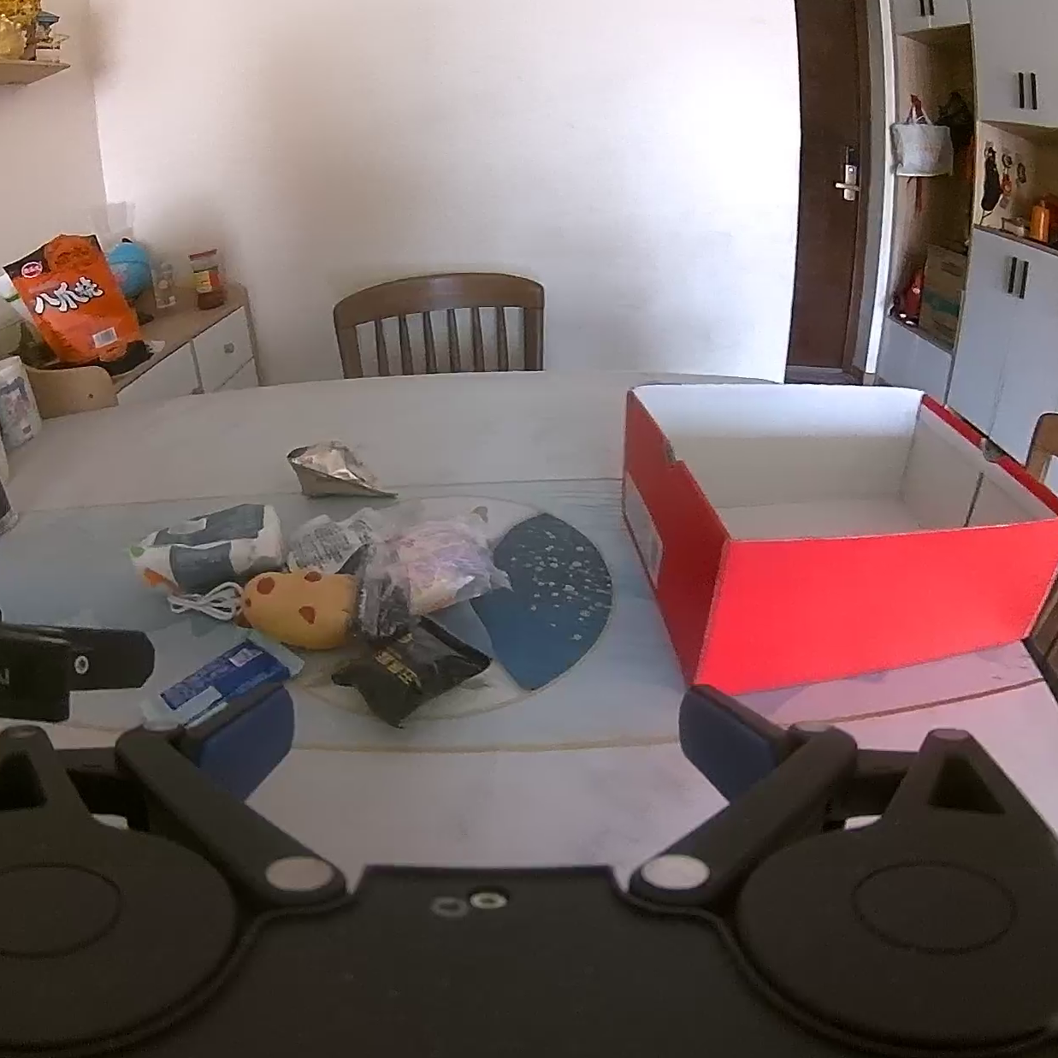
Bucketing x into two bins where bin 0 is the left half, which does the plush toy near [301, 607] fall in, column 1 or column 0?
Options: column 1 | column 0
column 0

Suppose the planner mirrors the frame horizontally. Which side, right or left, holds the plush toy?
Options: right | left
right

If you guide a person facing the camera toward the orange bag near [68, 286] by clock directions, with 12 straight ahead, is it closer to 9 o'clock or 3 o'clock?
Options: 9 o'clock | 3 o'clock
3 o'clock

